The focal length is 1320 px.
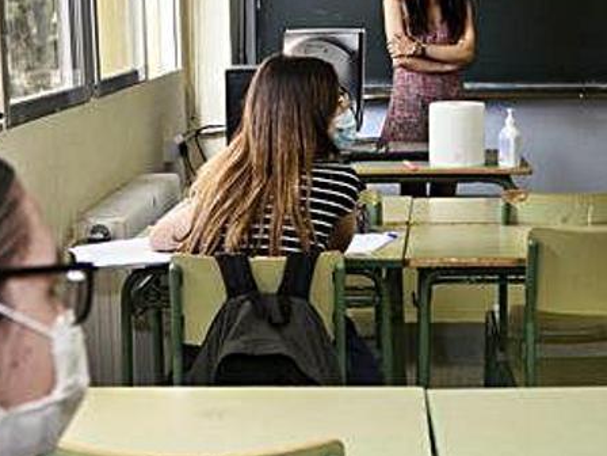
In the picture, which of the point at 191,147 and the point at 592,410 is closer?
the point at 592,410

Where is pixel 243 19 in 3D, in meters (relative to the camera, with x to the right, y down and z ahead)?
(-0.29, -1.02, 6.51)

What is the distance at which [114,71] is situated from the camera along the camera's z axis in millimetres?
5059

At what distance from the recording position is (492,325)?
3.96 m

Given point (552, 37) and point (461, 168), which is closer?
point (461, 168)

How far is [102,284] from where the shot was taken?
4005 mm

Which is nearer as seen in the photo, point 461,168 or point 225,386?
point 225,386

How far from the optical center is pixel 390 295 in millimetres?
3769

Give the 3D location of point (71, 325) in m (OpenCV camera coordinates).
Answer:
(-0.19, 0.08, 1.06)

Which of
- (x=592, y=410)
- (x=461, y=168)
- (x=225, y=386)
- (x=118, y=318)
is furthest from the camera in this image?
(x=461, y=168)

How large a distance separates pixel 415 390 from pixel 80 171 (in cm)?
214

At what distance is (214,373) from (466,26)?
3090 millimetres

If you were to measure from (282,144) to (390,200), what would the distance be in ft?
4.61

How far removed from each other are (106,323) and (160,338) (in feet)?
1.27

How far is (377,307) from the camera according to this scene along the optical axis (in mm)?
3746

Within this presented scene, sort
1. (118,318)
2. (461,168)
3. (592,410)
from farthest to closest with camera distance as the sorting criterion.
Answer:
(461,168) → (118,318) → (592,410)

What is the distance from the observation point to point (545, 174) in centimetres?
655

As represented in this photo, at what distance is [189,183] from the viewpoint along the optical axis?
5920 millimetres

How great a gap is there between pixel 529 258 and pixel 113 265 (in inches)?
41.4

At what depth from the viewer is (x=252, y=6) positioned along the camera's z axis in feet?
21.3

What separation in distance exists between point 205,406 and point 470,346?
304 centimetres

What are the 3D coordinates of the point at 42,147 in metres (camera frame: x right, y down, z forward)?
(-0.75, -0.23, 3.84)

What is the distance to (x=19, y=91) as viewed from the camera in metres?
3.74
